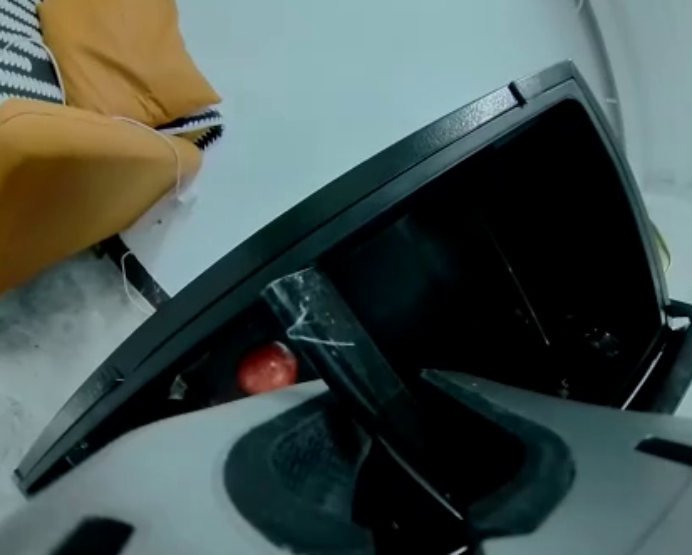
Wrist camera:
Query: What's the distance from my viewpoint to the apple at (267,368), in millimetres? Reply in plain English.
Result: It's about 308 millimeters away.
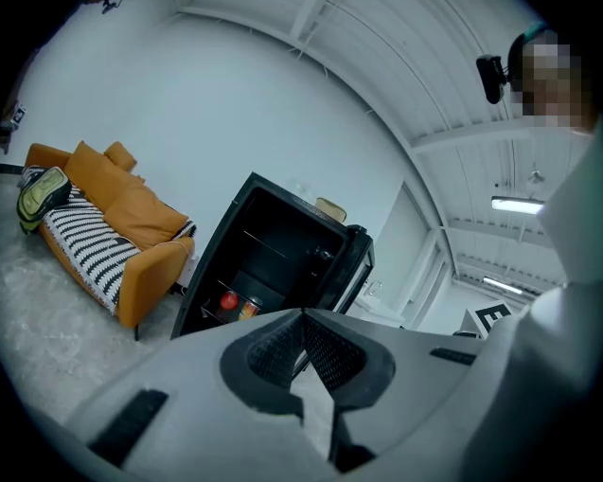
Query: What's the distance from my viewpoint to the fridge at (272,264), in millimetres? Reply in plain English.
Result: It's about 661 millimeters away.
